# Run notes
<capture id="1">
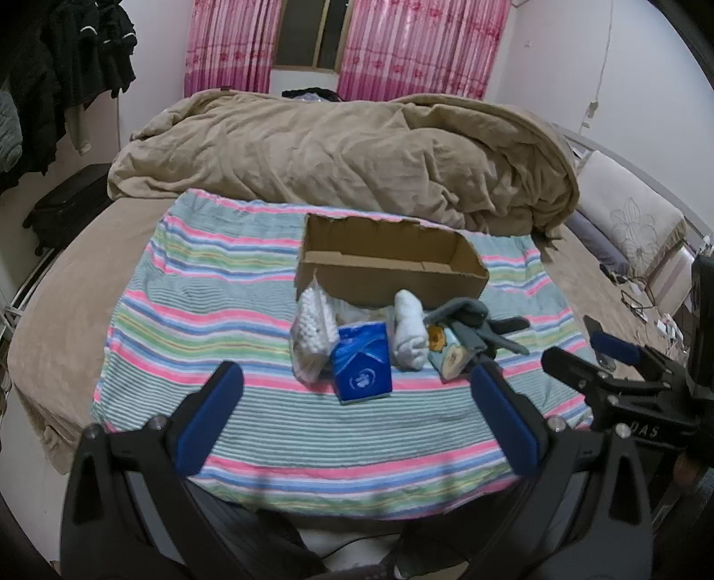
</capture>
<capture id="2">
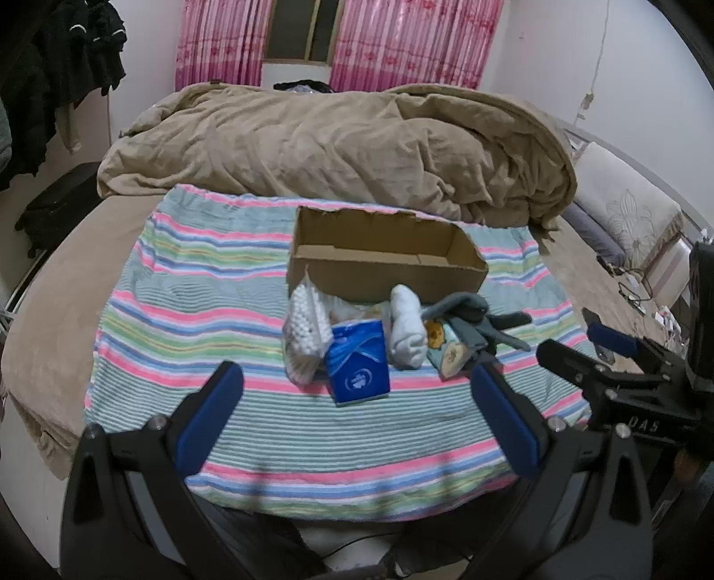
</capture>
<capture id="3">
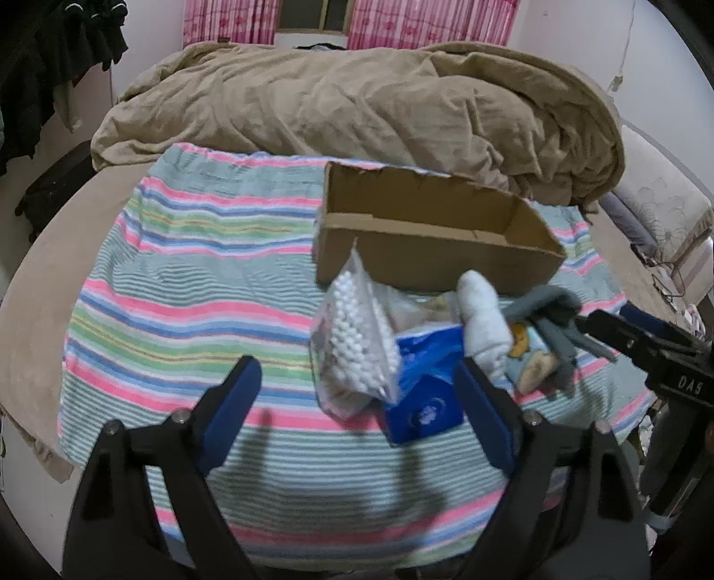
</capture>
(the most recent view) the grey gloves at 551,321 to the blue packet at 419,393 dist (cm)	13.0
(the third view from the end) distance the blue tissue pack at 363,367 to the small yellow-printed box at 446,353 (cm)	10.1
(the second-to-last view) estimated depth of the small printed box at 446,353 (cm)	27.9
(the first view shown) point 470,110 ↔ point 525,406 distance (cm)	64.9
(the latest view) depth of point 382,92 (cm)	37.3
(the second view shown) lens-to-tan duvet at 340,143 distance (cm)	50.0
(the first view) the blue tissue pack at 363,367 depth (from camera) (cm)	25.6
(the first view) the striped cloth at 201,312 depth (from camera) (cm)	30.9
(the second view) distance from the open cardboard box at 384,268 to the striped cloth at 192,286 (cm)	24.2
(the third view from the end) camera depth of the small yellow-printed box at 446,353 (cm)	29.0
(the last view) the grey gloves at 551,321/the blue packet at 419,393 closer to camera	blue packet
